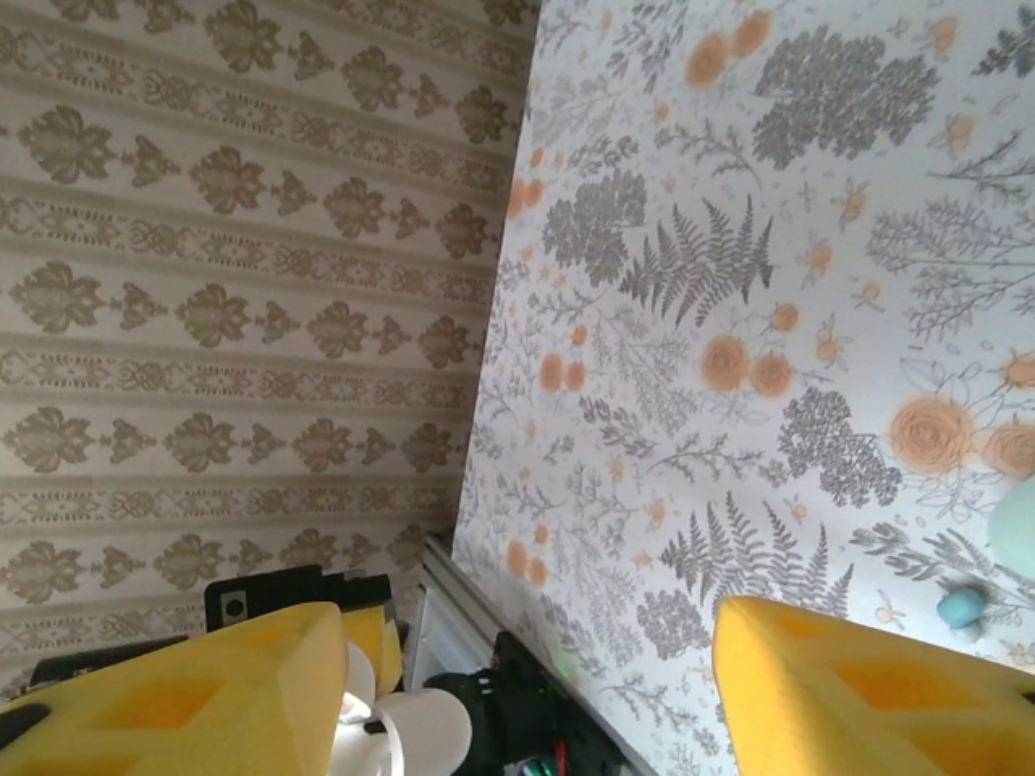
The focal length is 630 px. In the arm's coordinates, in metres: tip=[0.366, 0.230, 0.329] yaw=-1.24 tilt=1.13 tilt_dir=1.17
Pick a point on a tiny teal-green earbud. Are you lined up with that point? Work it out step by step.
Tiny teal-green earbud: at (961, 607)
Spot straight below the gripper: right of the picture
Gap right in the picture ≈ -0.075 m
Gap up in the picture ≈ -0.030 m
Picture right, in the arm's axes = (cos(yaw), sin(yaw)) = (cos(-1.24), sin(-1.24)) = (0.325, -0.946)
Picture up, in the arm's axes = (-sin(yaw), cos(yaw)) = (0.946, 0.325)
Move = gap right * picture right + gap up * picture up = -0.075 * (0.325, -0.946) + (-0.030) * (0.946, 0.325) = (-0.053, 0.061) m
Goal = tip + move = (0.366, 0.230) + (-0.053, 0.061) = (0.313, 0.291) m
Distance to move = sqrt((-0.053)^2 + 0.061^2) = 0.081 m
Lined up (within 0.02 m)? 0.081 >= 0.02, so no
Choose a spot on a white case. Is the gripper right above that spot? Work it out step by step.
White case: at (424, 725)
Spot straight below the gripper: right of the picture
Gap right in the picture ≈ -0.064 m
Gap up in the picture ≈ -0.031 m
Picture right, in the arm's axes = (cos(yaw), sin(yaw)) = (cos(-1.24), sin(-1.24)) = (0.325, -0.946)
Picture up, in the arm's axes = (-sin(yaw), cos(yaw)) = (0.946, 0.325)
Move = gap right * picture right + gap up * picture up = -0.064 * (0.325, -0.946) + (-0.031) * (0.946, 0.325) = (-0.050, 0.050) m
Goal = tip + move = (0.366, 0.230) + (-0.050, 0.050) = (0.316, 0.280) m
Distance to move = sqrt((-0.050)^2 + 0.050^2) = 0.071 m
Lined up (within 0.02 m)? 0.071 >= 0.02, so no
